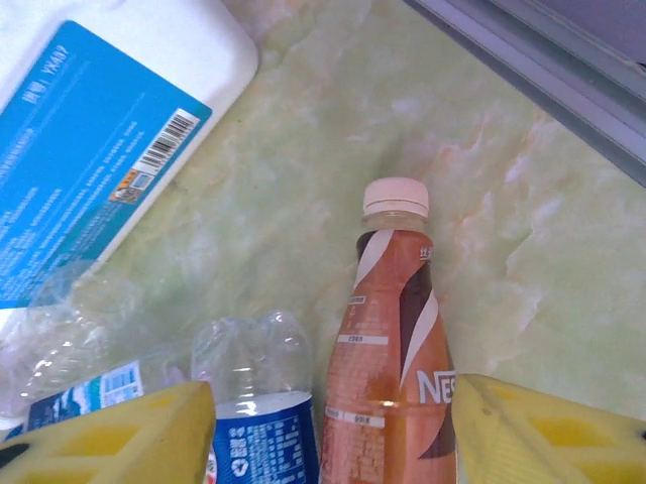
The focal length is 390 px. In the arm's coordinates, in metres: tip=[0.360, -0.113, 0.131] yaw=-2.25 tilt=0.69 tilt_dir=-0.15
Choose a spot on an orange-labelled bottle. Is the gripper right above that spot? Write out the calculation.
Orange-labelled bottle: at (394, 333)
Where the gripper would land: (401, 356)
Offset right in the image ~ -0.003 m
Offset up in the image ~ 0.009 m
Image right, in the arm's axes = (cos(yaw), sin(yaw)) = (cos(-2.25), sin(-2.25)) = (-0.628, -0.778)
Image up, in the arm's axes = (-sin(yaw), cos(yaw)) = (0.778, -0.628)
Move = offset right * image right + offset up * image up = -0.003 * (-0.628, -0.778) + 0.009 * (0.778, -0.628) = (0.009, -0.003) m
New position = tip + move = (0.360, -0.113) + (0.009, -0.003) = (0.369, -0.116) m
Length of the move = sqrt(0.009**2 + (-0.003)**2) = 0.009 m
Lined up (within 0.02 m)? 0.009 < 0.02, so yes
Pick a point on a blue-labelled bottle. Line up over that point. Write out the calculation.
Blue-labelled bottle: at (257, 424)
Where the gripper would land: (401, 356)
Offset right in the image ~ -0.066 m
Offset up in the image ~ -0.031 m
Image right, in the arm's axes = (cos(yaw), sin(yaw)) = (cos(-2.25), sin(-2.25)) = (-0.628, -0.778)
Image up, in the arm's axes = (-sin(yaw), cos(yaw)) = (0.778, -0.628)
Move = offset right * image right + offset up * image up = -0.066 * (-0.628, -0.778) + (-0.031) * (0.778, -0.628) = (0.017, 0.071) m
New position = tip + move = (0.360, -0.113) + (0.017, 0.071) = (0.377, -0.042) m
Length of the move = sqrt(0.017**2 + 0.071**2) = 0.073 m
Lined up to begin with (within 0.02 m)? 0.073 >= 0.02, so no
